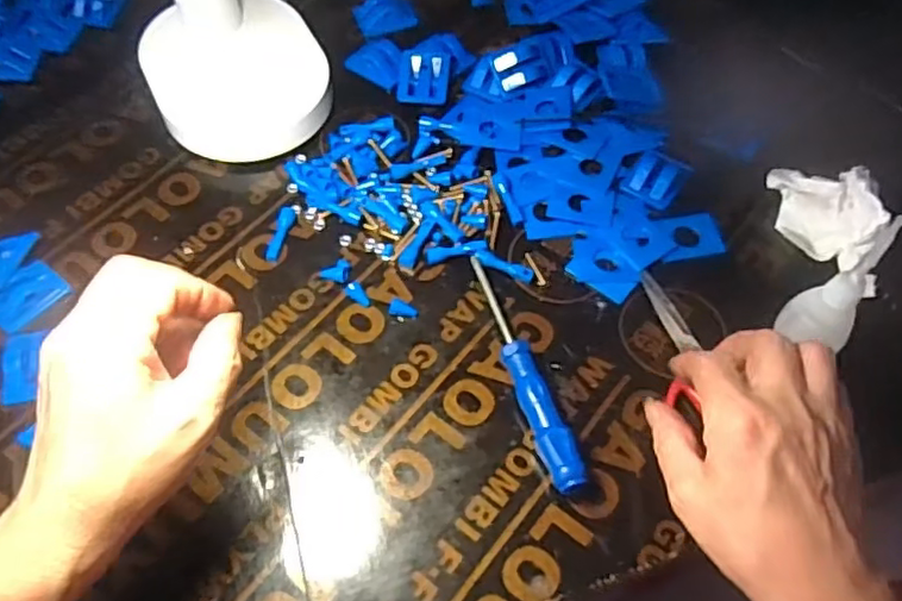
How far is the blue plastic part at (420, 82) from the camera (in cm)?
50.8
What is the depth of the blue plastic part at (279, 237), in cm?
44.8
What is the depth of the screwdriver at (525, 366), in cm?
39.7
